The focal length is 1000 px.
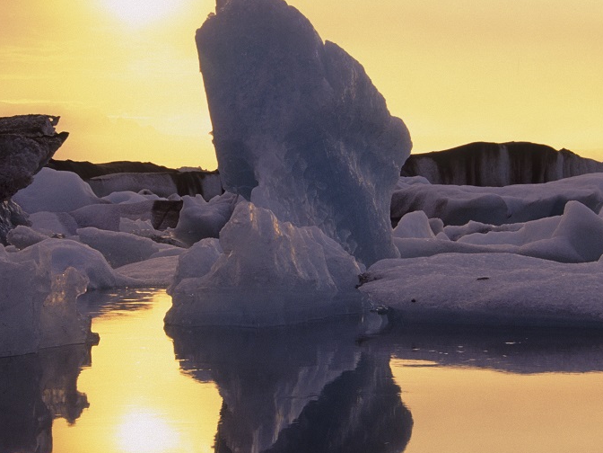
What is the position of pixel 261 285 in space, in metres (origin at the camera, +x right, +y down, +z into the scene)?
(-0.21, 0.31, 5.26)

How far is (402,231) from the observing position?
11.9 metres

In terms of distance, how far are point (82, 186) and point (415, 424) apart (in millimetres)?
18182

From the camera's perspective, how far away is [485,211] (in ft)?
61.6

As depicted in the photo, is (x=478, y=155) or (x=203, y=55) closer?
(x=203, y=55)

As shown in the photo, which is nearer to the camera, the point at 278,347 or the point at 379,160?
the point at 278,347

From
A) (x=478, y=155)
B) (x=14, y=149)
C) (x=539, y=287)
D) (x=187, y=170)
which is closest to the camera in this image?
(x=539, y=287)

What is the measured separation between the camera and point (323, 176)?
7922 millimetres

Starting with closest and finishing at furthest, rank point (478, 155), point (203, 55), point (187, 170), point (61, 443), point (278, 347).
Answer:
point (61, 443)
point (278, 347)
point (203, 55)
point (478, 155)
point (187, 170)

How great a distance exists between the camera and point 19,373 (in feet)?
11.8

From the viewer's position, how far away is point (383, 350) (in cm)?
430

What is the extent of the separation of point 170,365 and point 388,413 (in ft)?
4.09

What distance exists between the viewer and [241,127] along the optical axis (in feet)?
25.6

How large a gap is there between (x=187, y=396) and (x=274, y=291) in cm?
222

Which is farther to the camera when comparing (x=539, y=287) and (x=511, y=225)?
(x=511, y=225)

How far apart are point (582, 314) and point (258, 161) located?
3.39m

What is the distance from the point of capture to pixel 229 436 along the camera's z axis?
2.52 metres

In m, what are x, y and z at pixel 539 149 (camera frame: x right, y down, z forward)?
(6.66, -2.15, 27.78)

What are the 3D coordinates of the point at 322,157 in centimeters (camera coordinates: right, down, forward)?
(17, -54, 781)

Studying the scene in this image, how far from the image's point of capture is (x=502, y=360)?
3927mm

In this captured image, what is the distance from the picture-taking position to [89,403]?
2.99 m

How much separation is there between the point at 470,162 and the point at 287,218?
21215 mm

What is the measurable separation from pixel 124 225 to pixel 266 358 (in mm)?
11916
